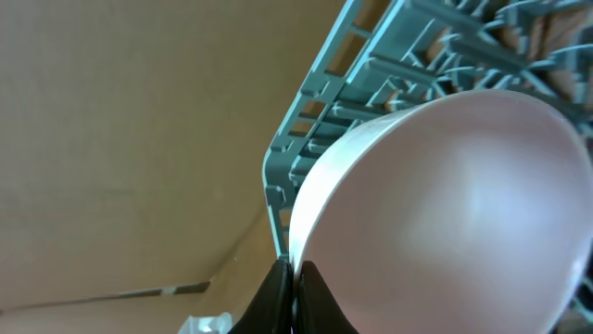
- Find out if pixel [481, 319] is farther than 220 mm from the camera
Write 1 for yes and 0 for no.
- 0
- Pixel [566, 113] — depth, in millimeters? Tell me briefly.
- Approximately 181 mm.
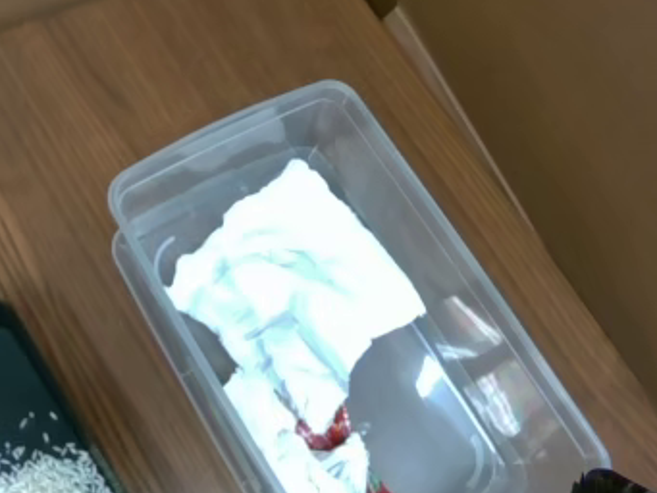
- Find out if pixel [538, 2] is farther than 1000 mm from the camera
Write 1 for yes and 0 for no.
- 0
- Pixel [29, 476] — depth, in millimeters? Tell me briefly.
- Approximately 380 mm.
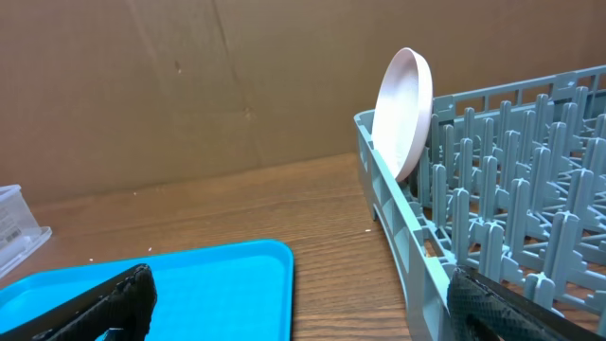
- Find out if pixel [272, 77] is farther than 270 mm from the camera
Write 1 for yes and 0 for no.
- 1
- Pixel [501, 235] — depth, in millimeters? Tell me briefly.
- Approximately 224 mm.
